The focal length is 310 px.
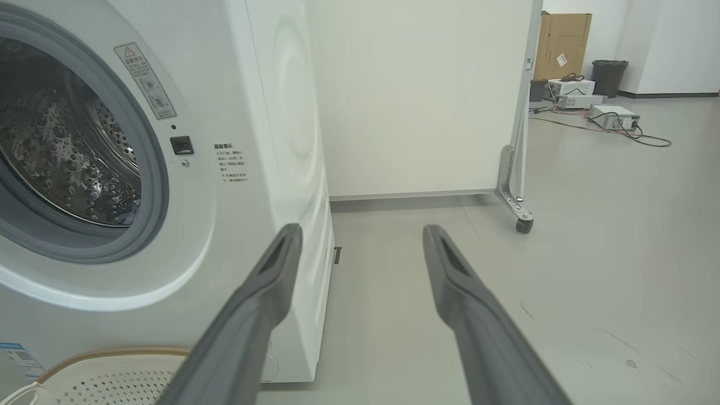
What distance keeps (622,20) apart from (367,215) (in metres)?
3.49

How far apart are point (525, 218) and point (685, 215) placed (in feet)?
1.98

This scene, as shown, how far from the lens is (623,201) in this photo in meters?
1.18

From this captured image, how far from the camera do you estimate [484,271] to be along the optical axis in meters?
0.84

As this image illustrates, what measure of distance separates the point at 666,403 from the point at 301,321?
639 millimetres

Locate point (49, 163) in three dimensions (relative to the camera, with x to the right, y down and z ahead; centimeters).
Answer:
(-59.1, -7.6, 56.1)

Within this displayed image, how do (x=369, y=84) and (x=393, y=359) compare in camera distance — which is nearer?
(x=393, y=359)

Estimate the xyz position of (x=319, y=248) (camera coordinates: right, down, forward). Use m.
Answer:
(-0.094, 0.103, 0.689)

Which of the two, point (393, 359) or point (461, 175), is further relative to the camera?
point (461, 175)

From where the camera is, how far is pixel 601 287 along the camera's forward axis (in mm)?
762

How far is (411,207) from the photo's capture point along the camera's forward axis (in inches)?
47.94

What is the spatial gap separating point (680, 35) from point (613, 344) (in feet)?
11.42

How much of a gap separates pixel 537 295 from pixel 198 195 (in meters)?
0.77

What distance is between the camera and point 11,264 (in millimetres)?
419

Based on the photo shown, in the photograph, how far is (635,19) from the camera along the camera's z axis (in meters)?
2.87

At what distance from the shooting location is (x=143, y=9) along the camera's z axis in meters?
0.28

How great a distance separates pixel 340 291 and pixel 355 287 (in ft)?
0.14

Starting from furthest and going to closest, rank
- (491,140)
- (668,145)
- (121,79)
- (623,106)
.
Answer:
(623,106), (668,145), (491,140), (121,79)

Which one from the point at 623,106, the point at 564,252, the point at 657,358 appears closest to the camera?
the point at 657,358

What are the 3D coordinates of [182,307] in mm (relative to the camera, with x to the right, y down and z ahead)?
(-267, 157, 443)

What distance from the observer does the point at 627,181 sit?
1339mm

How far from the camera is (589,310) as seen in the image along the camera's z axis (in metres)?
0.69

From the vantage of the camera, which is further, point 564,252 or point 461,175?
point 461,175
